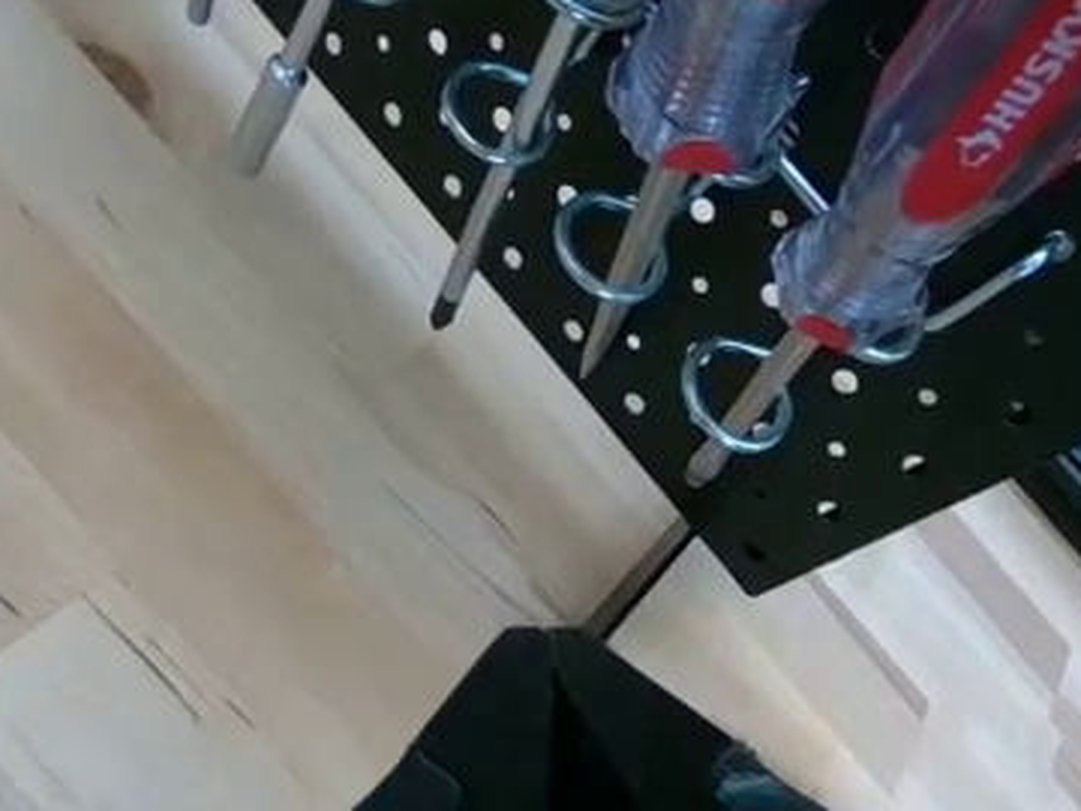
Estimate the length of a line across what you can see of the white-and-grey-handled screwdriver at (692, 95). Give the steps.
Physical size ≈ 2.8 cm
Opposite edges: (615, 62), (772, 131)
Size in pixels = √((772 − 615)² + (131 − 62)²) = 171 px
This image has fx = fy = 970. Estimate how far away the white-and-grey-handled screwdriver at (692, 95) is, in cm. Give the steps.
Distance from the camera = focal length × physical size ÷ size in pixels = 970 × 2.8 ÷ 171 = 15.9 cm
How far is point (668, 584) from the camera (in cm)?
28.8
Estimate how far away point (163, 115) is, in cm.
26.8
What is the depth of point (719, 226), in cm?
21.4
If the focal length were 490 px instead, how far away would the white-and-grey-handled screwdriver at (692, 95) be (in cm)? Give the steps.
Distance from the camera = focal length × physical size ÷ size in pixels = 490 × 2.8 ÷ 171 = 8.0 cm
